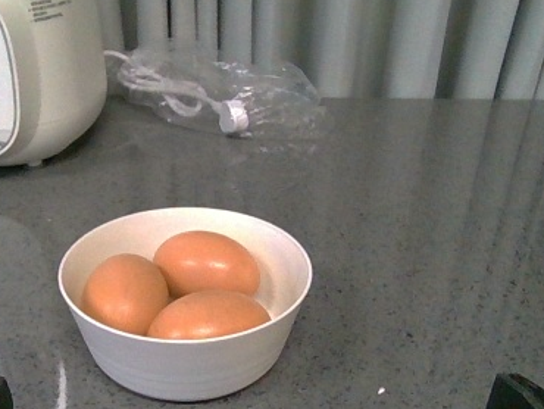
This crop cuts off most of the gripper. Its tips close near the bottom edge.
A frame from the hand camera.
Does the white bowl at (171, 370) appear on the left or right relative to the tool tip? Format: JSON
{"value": "left"}
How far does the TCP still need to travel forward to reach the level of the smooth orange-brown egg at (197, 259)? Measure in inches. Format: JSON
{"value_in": 7.2}
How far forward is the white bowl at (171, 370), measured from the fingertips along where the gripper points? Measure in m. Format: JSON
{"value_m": 0.111}
